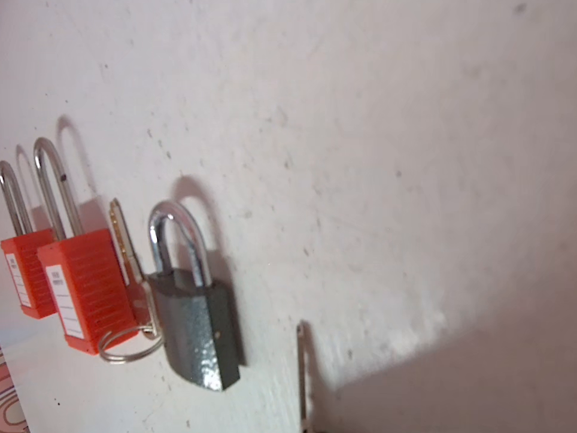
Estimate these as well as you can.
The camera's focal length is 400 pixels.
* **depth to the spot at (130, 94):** 5.0 inches
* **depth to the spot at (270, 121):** 3.4 inches
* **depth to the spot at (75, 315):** 6.6 inches
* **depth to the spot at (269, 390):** 4.5 inches
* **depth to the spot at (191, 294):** 4.4 inches
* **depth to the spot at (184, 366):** 4.8 inches
